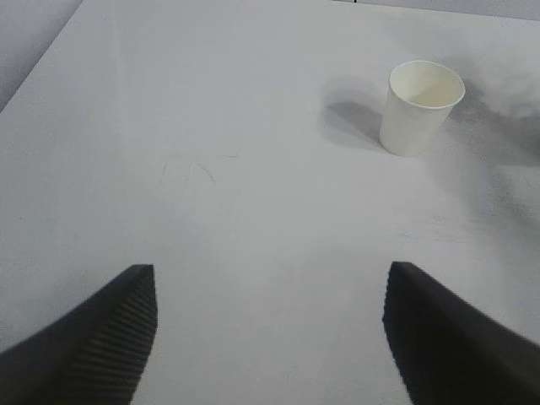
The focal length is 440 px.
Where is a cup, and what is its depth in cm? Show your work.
Pixel: (426, 89)
Edges: (382, 145), (441, 65)
Apparent span = sqrt((441 - 382)^2 + (145 - 65)^2) = 99 px
Real span ≈ 9.9 cm
Depth = focal length * real span / apparent span = 440 * 9.9 / 99 = 44.0 cm
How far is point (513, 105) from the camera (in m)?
0.527
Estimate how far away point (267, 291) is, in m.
0.382
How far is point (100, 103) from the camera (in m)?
0.513
